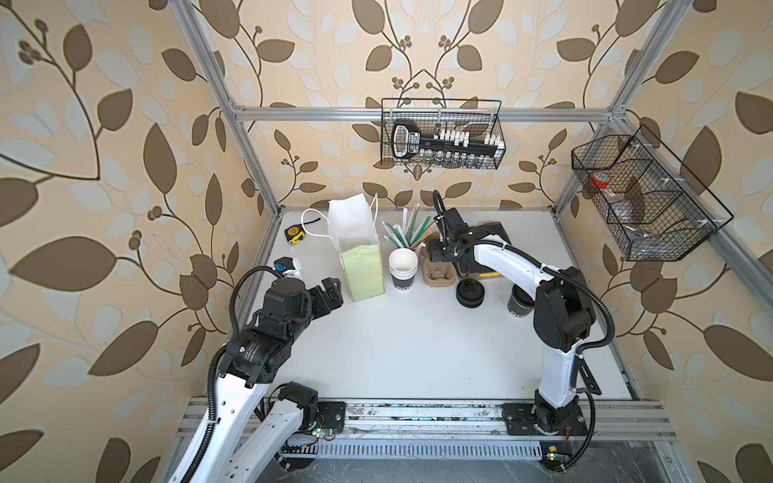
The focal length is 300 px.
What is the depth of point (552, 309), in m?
0.501
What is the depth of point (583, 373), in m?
0.818
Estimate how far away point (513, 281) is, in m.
0.594
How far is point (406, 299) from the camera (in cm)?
96.9
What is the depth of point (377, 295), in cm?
98.1
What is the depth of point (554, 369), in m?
0.590
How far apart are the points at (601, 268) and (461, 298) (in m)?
0.501
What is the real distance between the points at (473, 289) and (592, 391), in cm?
40.1
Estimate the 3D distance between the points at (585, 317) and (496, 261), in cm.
18.1
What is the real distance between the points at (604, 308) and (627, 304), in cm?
57.8
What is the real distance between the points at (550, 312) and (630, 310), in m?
0.586
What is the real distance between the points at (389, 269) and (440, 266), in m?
0.192
